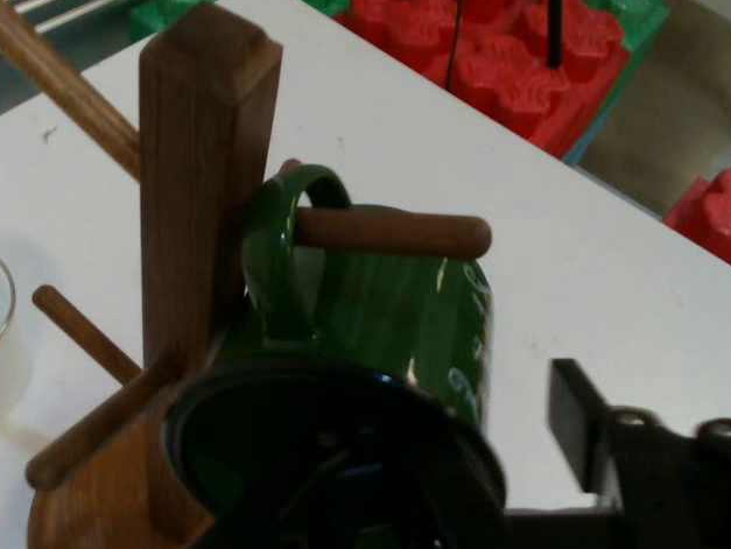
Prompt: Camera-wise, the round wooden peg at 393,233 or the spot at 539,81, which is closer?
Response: the round wooden peg at 393,233

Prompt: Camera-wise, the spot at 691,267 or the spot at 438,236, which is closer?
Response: the spot at 438,236

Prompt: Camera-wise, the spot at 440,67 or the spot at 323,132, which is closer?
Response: the spot at 323,132

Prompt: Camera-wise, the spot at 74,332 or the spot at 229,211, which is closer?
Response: the spot at 229,211

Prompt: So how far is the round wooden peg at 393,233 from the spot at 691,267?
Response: about 20.9 inches

